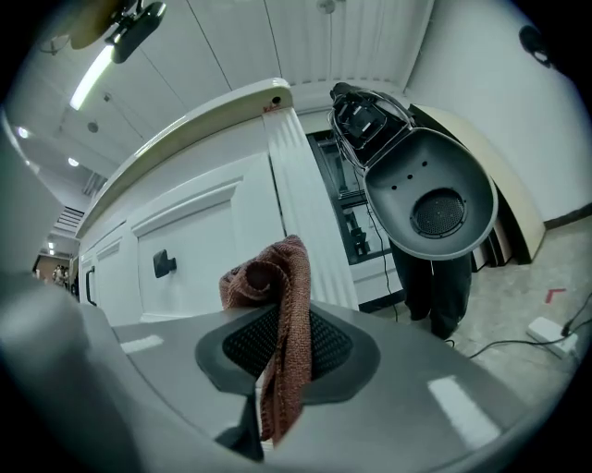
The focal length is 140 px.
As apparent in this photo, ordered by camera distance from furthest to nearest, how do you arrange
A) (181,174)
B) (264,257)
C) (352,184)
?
(352,184) > (181,174) > (264,257)

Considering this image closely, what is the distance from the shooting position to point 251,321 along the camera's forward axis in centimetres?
6.7

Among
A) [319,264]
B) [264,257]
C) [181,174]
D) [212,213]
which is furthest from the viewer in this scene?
[181,174]

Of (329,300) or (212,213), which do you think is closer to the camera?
(329,300)

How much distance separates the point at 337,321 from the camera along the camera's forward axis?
0.229 ft

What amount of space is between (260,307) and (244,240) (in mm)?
72

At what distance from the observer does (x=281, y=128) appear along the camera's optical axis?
16.8 cm

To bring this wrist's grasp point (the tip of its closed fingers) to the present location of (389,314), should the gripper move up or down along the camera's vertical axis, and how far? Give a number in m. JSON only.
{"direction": "down", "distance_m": 0.590}

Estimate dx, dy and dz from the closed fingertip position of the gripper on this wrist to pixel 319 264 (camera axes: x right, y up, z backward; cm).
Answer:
(2.9, 2.2, -2.0)

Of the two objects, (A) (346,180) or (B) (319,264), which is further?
(A) (346,180)

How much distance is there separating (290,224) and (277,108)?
0.19m

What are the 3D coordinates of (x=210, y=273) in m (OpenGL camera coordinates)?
(-0.094, -0.047, -0.136)

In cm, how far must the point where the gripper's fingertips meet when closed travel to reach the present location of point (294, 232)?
6.0

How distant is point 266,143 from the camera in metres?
0.17

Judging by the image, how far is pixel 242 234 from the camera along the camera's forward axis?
0.14 metres

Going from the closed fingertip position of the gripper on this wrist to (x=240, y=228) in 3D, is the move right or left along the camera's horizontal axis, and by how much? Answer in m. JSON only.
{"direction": "left", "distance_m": 0.052}

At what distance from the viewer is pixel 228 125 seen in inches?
7.17

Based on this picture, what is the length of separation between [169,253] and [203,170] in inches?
4.88

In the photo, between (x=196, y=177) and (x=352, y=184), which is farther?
(x=352, y=184)

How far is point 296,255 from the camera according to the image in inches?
4.09

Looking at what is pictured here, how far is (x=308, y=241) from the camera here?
132 mm

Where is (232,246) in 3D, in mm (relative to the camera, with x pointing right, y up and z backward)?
(-67, -15, -139)

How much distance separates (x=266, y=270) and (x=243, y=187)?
10.0 centimetres

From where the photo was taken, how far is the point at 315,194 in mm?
141

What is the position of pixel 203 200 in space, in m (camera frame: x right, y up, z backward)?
(-0.111, 0.038, -0.148)

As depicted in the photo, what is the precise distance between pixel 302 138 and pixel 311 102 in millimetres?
2299

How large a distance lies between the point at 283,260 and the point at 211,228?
0.10 m
